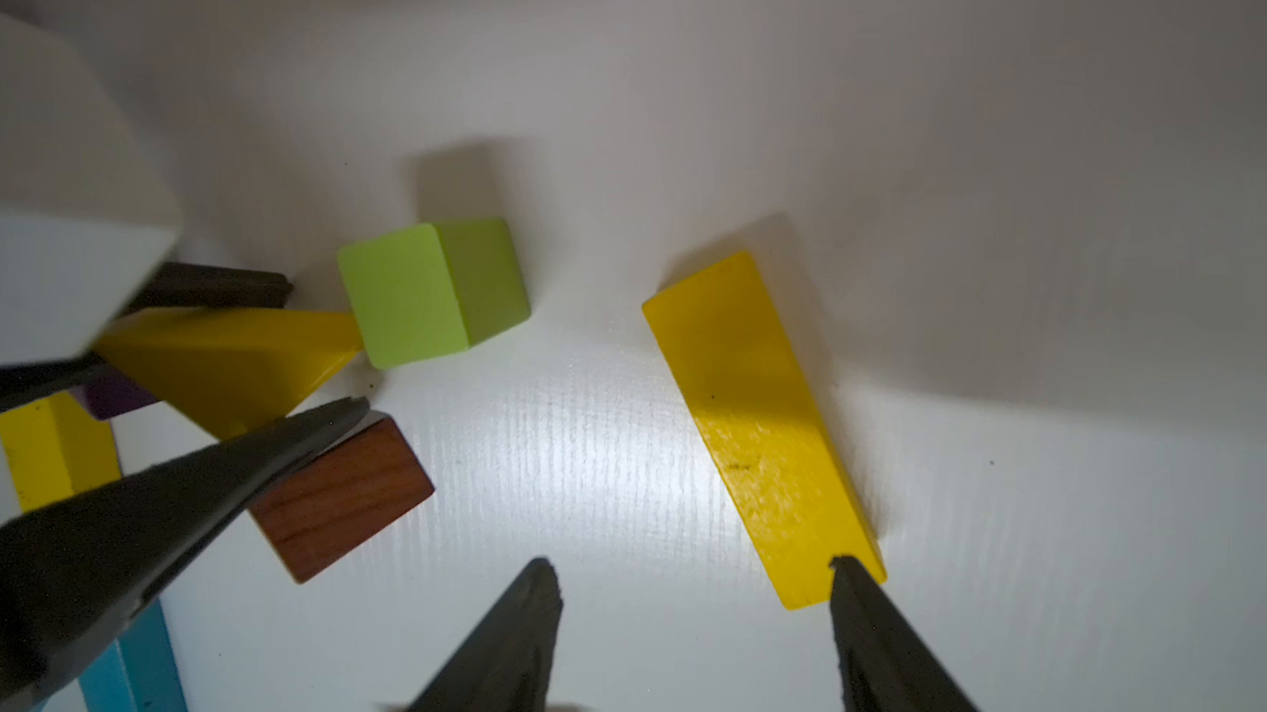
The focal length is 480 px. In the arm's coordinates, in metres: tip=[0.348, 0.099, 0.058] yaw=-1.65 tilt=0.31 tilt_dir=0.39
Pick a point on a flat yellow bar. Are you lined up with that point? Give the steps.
Flat yellow bar: at (760, 429)
Going straight down, the gripper lands at: (713, 460)
Offset right in the image ≈ 0.014 m
Offset up in the image ≈ 0.017 m
Image right, in the arm's axes = (cos(yaw), sin(yaw)) = (cos(-1.65), sin(-1.65)) = (-0.079, -0.997)
Image up, in the arm's axes = (-sin(yaw), cos(yaw)) = (0.997, -0.079)
Move = offset right × image right + offset up × image up = 0.014 × (-0.079, -0.997) + 0.017 × (0.997, -0.079) = (0.016, -0.015) m
New position = tip + move = (0.348, 0.099) + (0.016, -0.015) = (0.364, 0.084) m
Distance to move = √(0.016² + (-0.015)²) = 0.022 m
Lined up (within 0.02 m)? 0.022 ≥ 0.02, so no
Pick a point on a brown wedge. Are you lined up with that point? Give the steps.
Brown wedge: at (345, 495)
Going straight down, the gripper lands at: (713, 460)
Offset right in the image ≈ -0.115 m
Offset up in the image ≈ -0.013 m
Image right, in the arm's axes = (cos(yaw), sin(yaw)) = (cos(-1.65), sin(-1.65)) = (-0.079, -0.997)
Image up, in the arm's axes = (-sin(yaw), cos(yaw)) = (0.997, -0.079)
Move = offset right × image right + offset up × image up = -0.115 × (-0.079, -0.997) + (-0.013) × (0.997, -0.079) = (-0.004, 0.116) m
New position = tip + move = (0.348, 0.099) + (-0.004, 0.116) = (0.344, 0.215) m
Distance to move = √((-0.004)² + 0.116²) = 0.116 m
Lined up (within 0.02 m)? 0.116 ≥ 0.02, so no
